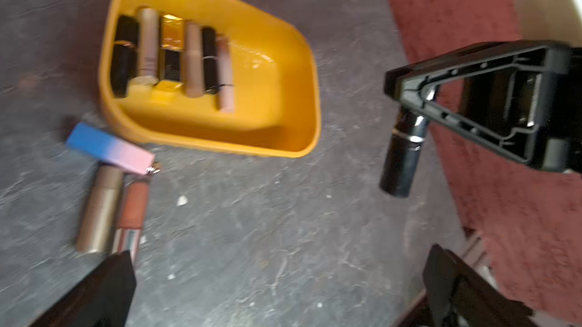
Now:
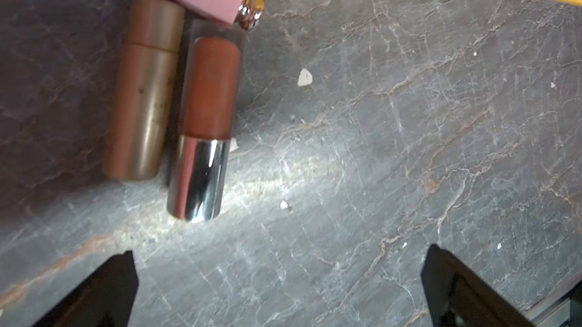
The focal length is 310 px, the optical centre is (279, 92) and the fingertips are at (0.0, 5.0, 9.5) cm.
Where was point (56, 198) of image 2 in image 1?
[43, 274]
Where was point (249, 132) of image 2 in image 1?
[152, 231]
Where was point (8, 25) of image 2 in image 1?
[38, 184]
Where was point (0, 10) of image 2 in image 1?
[36, 178]
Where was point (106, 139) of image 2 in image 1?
[76, 237]
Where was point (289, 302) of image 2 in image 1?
out of view
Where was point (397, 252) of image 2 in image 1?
[247, 309]
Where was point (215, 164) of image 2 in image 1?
[134, 246]
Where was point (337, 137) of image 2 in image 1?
[202, 232]
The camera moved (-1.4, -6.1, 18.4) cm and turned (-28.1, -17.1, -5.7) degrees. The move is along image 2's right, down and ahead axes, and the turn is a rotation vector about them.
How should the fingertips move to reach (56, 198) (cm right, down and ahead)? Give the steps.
In image 1: (43, 274)
Lens distortion: small
With the camera's turn undone = (43, 274) rotated by (28.1, 17.1, 5.7) degrees = (177, 78)
Disparity in x = 177 - 56 = 121 px
Pixels from centre = 177 - 279 = -102 px
Depth = (focal length * move right - pixels from centre * move ahead) / disparity = (310 * (-1.4) - (-102) * 18.4) / 121 = (-434 - (-1876.8)) / 121 = 1442.8 / 121 = 11.9 cm
Right of the camera ≈ -8.6 cm
Down from the camera ≈ 3.9 cm
From the fingertips = (right, down, depth) - fingertips = (-8.6, 3.9, 11.9) - (0.0, 5.0, 9.5) = (-8.6, -1.1, 2.4) cm
If I closed now, would that point be between the fingertips? no
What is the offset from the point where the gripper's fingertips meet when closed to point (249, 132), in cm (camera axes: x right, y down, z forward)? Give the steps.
In image 1: (152, 231)
Lens distortion: small, but non-square pixels can throw off triangulation
Depth by eye ≈ 15.2 cm
Right of the camera ≈ -1.5 cm
Down from the camera ≈ 1.8 cm
From the fingertips = (right, down, depth) - fingertips = (-1.5, 1.8, 15.2) - (0.0, 5.0, 9.5) = (-1.5, -3.2, 5.7) cm
If I closed now, would that point be between the fingertips? no
